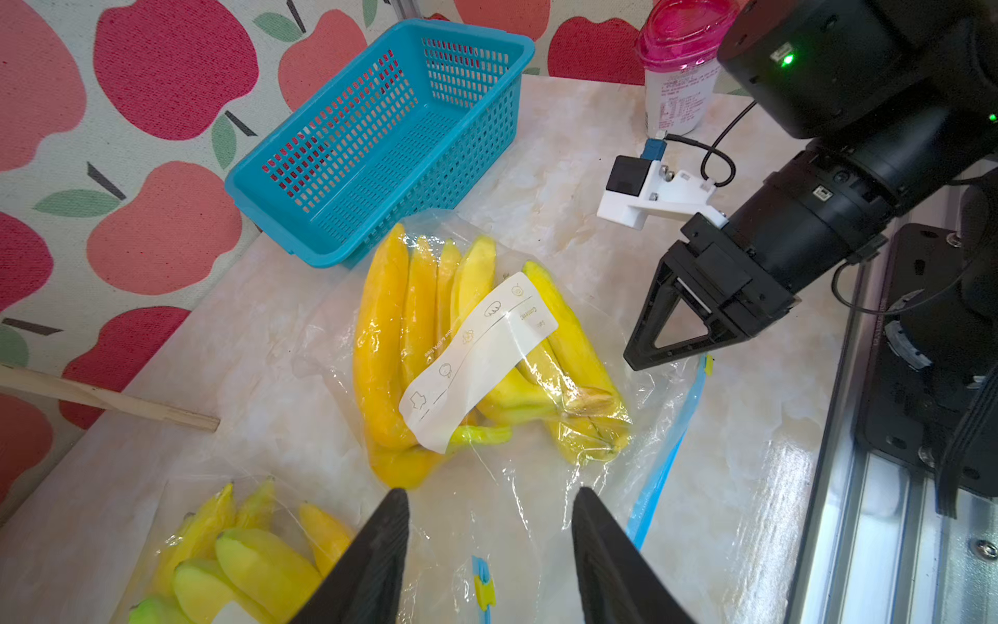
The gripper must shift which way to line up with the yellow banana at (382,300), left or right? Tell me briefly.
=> left
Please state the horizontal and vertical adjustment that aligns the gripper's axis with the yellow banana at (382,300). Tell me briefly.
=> Move 9.0 centimetres to the left and 3.7 centimetres down.
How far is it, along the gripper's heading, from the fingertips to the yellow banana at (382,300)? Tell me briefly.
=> Approx. 19.5 centimetres.
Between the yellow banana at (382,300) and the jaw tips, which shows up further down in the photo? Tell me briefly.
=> In the photo, the jaw tips appear further down.
